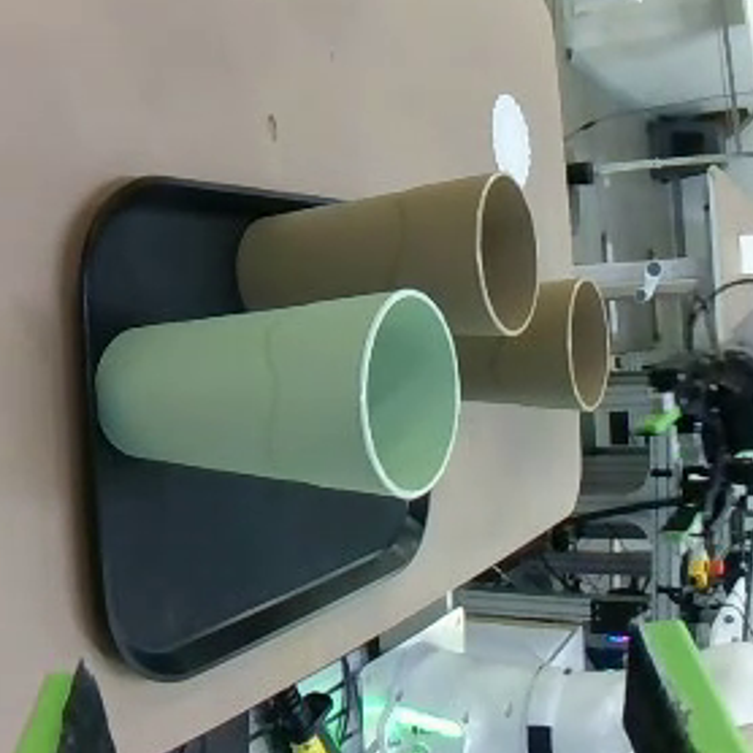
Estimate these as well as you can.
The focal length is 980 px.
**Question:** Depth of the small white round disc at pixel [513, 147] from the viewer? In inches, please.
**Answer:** 37.7 in

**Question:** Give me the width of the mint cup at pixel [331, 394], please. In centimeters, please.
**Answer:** 7.2 cm

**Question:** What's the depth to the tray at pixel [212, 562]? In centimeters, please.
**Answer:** 53.2 cm

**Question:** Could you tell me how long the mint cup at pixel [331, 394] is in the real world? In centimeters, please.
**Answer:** 17.0 cm

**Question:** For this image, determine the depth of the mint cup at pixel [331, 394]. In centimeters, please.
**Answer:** 37.8 cm

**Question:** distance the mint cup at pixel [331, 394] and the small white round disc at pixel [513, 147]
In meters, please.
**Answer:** 0.632 m

